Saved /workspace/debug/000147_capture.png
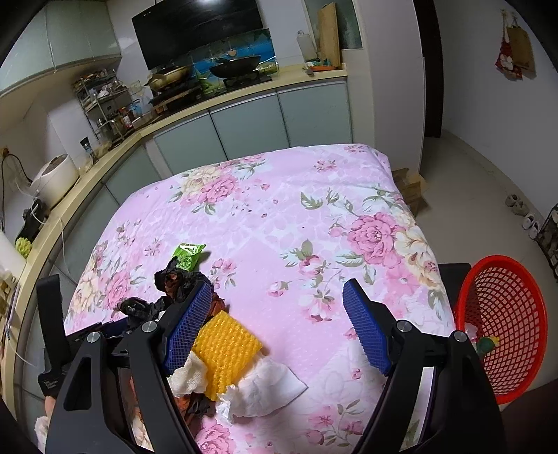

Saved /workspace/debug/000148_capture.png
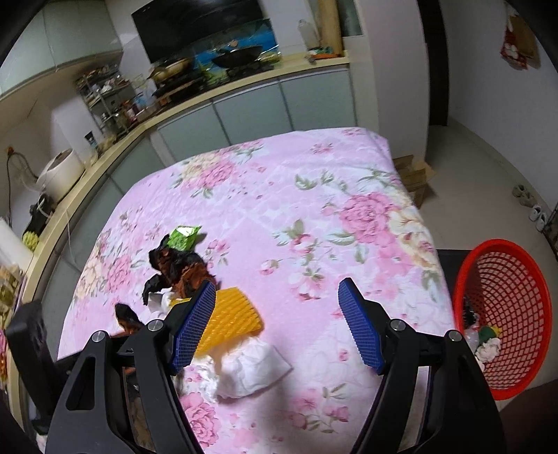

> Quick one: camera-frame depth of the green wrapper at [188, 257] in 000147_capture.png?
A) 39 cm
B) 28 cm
B
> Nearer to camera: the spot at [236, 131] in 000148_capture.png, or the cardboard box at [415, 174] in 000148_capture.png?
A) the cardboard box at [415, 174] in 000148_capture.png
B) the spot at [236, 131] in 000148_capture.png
A
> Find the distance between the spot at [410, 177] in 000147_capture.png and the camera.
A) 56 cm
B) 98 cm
B
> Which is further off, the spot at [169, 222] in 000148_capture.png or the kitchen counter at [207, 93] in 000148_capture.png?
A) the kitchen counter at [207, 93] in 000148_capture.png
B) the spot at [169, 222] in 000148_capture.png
A
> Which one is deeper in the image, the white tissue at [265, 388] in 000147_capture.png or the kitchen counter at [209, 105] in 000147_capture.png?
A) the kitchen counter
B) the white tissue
A
